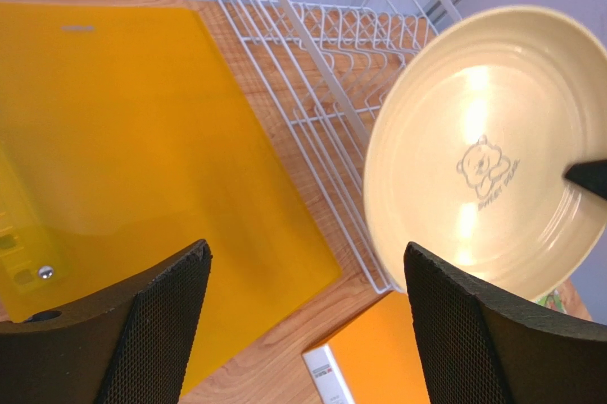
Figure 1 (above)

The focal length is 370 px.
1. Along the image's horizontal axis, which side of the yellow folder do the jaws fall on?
right
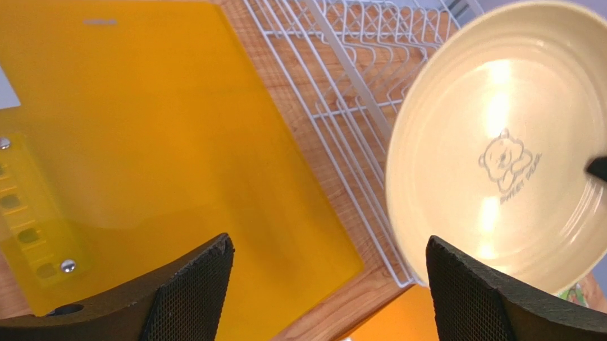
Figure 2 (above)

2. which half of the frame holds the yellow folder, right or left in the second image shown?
left
